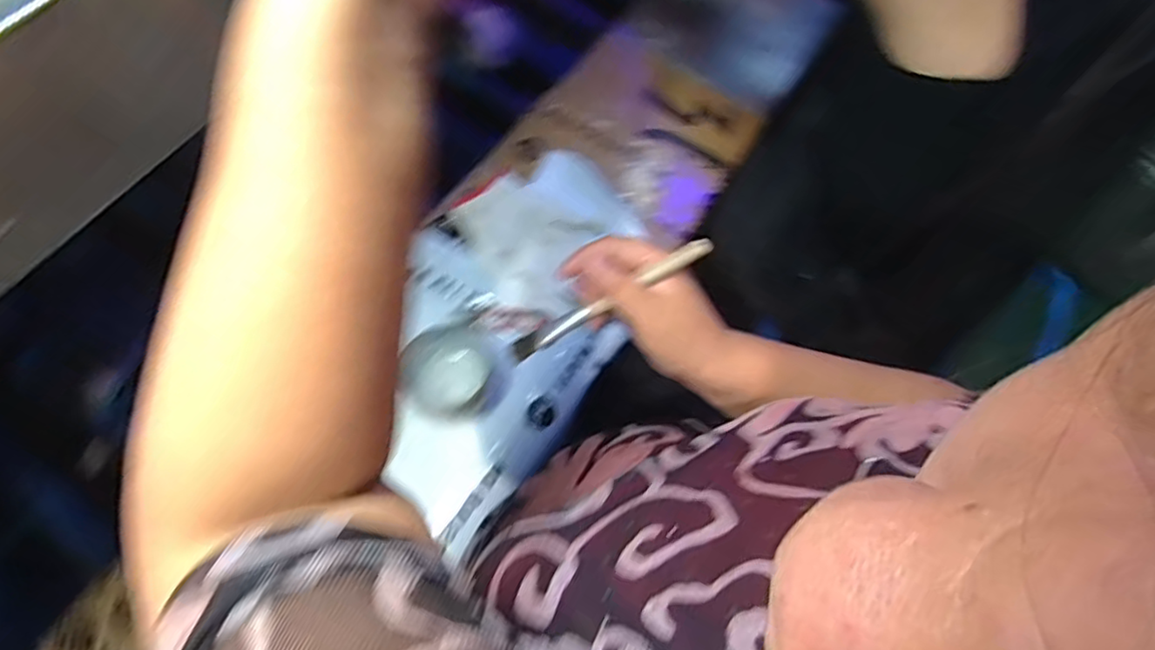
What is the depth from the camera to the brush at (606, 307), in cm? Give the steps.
Edge pixels: (514, 353), (712, 242)
Actual size across the line of sight ≈ 15.7 cm
Size in pixels = √((712 − 514)² + (353 − 242)²) = 227 px
Focal length ≈ 620 px
Depth = focal length × actual size ÷ size in pixels = 620 × 15.7 ÷ 227 = 42.9 cm
